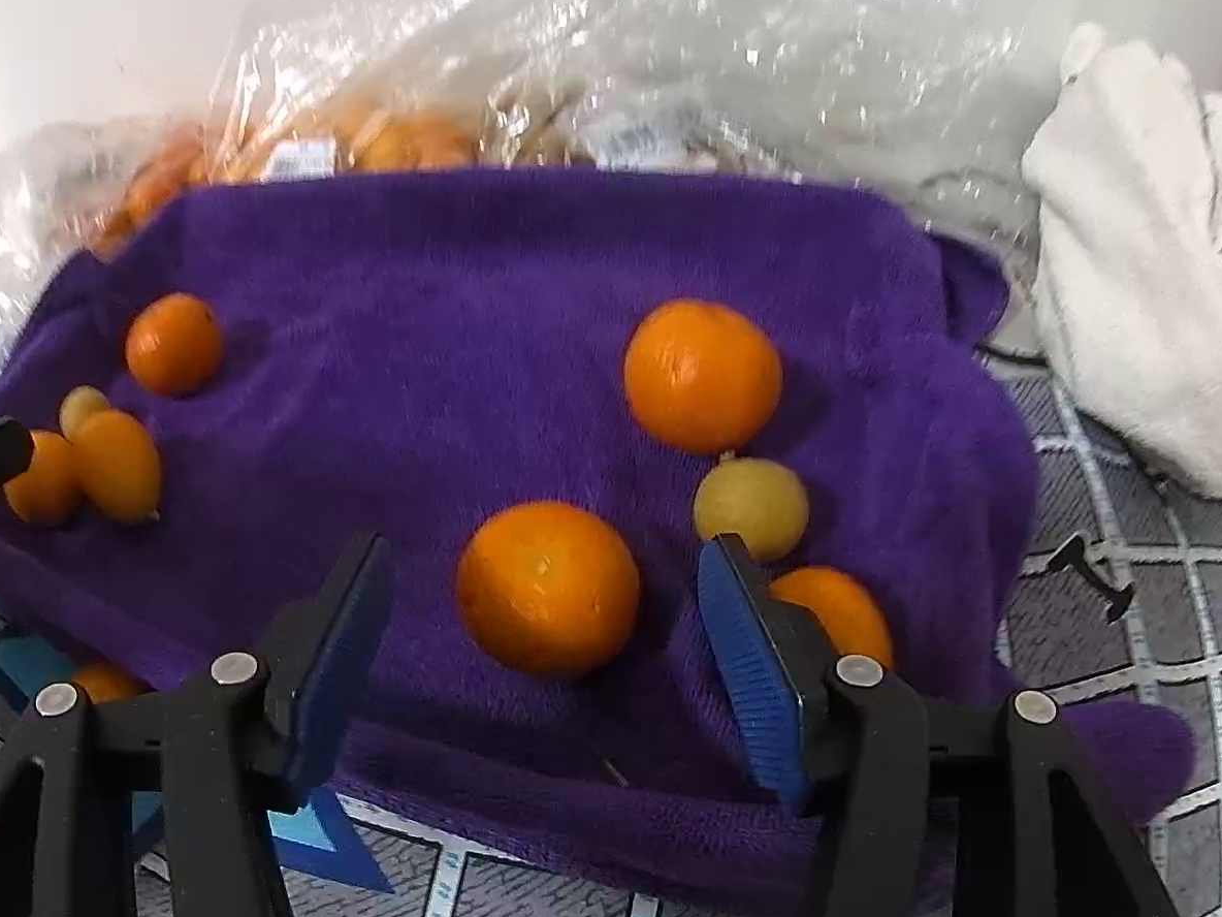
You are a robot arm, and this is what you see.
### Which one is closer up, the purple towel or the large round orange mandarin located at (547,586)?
The large round orange mandarin.

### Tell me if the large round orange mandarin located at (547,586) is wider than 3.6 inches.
No.

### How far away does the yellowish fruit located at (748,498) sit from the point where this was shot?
About 5.4 inches.

